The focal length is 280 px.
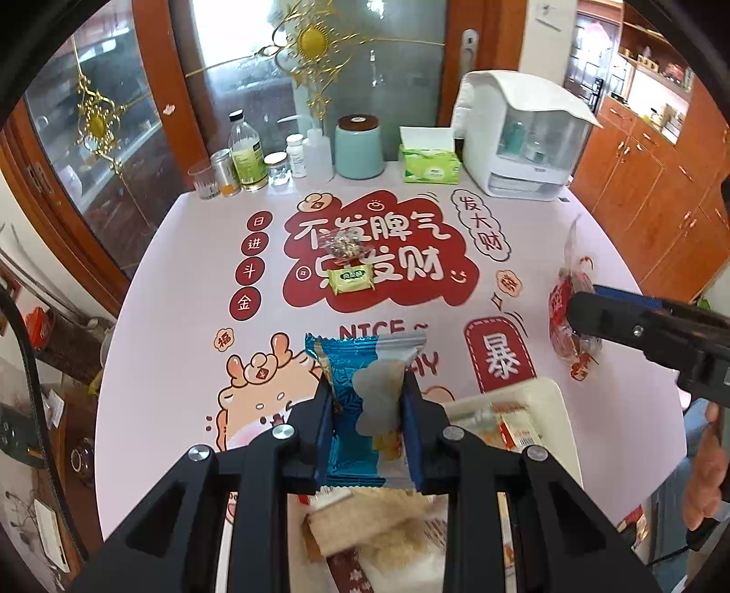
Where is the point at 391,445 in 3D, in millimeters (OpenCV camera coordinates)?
(11, 53, 100)

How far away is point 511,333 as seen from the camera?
377 mm

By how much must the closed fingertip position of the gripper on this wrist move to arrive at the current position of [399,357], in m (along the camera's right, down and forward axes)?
(0.015, -0.015, -0.020)

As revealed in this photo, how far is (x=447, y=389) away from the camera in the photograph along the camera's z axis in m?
0.337

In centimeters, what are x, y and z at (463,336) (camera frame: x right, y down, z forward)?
(14.1, 3.9, 37.6)

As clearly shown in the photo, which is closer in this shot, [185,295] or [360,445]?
[360,445]

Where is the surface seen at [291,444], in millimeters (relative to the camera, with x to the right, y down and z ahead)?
(-21, 40, 73)

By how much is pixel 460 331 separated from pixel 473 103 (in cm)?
49.9

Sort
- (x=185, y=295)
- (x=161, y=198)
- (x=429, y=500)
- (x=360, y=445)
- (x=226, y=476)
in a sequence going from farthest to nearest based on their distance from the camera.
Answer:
(x=161, y=198), (x=185, y=295), (x=429, y=500), (x=360, y=445), (x=226, y=476)

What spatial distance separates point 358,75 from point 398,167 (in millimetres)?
251

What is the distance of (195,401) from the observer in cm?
32.7

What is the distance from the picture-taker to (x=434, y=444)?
0.072 meters

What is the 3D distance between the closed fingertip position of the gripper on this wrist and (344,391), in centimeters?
2.5

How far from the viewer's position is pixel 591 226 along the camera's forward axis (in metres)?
0.523

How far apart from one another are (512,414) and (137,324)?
1.985 feet

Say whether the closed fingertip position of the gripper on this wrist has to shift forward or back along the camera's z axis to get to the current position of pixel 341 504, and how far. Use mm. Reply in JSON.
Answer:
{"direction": "forward", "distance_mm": 118}

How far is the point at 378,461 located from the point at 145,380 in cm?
43.2

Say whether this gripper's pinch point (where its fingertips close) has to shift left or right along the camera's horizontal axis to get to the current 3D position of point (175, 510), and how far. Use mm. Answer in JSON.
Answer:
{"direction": "left", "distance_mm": 47}

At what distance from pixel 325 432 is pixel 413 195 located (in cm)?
55.5

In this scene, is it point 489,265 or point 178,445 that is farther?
point 489,265

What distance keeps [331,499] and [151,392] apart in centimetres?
31.2

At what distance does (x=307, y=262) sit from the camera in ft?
1.487

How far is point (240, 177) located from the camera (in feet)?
1.797

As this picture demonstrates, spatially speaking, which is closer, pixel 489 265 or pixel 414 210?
pixel 489 265

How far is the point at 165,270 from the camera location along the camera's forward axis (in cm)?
45.9

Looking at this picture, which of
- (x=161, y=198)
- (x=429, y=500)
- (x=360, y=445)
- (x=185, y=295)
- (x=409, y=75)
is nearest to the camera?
(x=360, y=445)

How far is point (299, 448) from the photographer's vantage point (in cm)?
7.5
